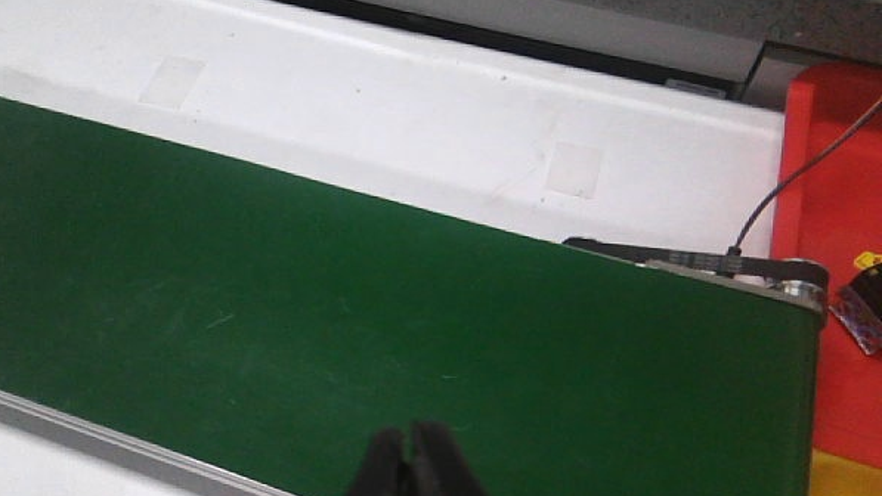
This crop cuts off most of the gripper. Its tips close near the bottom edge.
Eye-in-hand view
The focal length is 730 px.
- What is the depth gap between the gripper fingertips and the red plastic tray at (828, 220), along the approach direction only?
(A) 513 millimetres (B) 311 millimetres
- (B)
- gripper to the red plastic tray: go left or go right?
(A) right (B) left
- (A)
